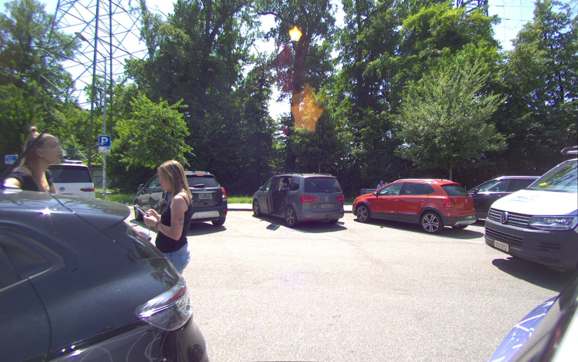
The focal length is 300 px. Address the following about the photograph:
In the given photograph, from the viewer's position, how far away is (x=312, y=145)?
716 inches

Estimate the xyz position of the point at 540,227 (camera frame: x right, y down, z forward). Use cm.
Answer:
(385, 73, 451)

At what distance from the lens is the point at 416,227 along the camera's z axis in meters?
9.21

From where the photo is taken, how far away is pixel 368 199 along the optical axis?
10.2 m

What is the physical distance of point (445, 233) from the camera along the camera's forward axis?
323 inches

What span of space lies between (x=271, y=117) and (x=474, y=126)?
15925mm

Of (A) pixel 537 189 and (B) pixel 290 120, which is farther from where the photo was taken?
(B) pixel 290 120

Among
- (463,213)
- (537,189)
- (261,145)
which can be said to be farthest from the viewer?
(261,145)

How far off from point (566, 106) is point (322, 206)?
24.3 meters

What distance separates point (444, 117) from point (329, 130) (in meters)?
6.04

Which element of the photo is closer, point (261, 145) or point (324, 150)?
point (324, 150)

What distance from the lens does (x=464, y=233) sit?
8126 mm

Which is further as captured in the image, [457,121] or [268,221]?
[457,121]

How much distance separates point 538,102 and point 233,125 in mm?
23945

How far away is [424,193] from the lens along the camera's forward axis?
8523 millimetres

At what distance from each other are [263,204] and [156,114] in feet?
34.9

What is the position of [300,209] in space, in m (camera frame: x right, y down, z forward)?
(0.45, 0.91, 8.80)

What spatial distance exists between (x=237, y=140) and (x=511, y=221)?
2368cm

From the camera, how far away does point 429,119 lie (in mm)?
16712

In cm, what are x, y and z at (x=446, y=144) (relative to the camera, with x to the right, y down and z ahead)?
(936, -183, 1736)

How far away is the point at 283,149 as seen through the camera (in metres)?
27.2

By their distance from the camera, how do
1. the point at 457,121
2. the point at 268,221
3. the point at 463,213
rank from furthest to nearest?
1. the point at 457,121
2. the point at 268,221
3. the point at 463,213

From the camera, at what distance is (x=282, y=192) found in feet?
34.1
